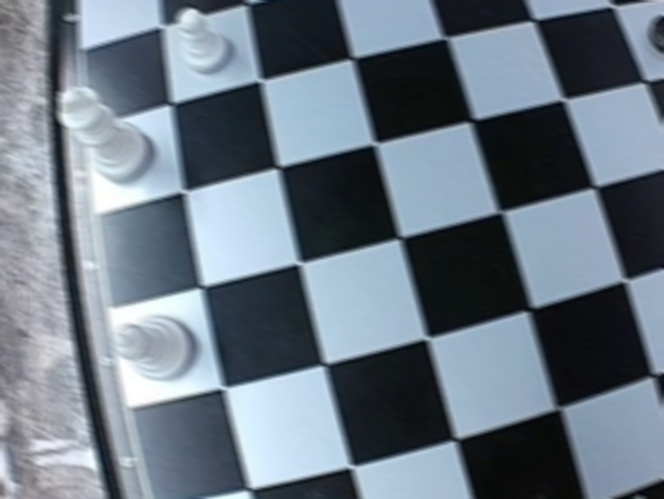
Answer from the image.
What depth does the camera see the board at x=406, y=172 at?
About 21.0 cm.
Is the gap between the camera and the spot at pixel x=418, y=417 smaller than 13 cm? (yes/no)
No.
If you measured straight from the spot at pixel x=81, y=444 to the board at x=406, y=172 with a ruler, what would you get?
About 14.3 cm.
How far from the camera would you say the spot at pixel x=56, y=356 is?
About 22.4 cm.
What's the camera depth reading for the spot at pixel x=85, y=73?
About 22.6 cm.
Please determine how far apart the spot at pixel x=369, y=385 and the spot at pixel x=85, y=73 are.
About 14.5 cm.
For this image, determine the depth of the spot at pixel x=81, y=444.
About 21.7 cm.
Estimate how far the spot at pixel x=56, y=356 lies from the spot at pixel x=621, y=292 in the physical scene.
About 19.0 cm.
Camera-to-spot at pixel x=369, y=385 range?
About 19.7 cm.
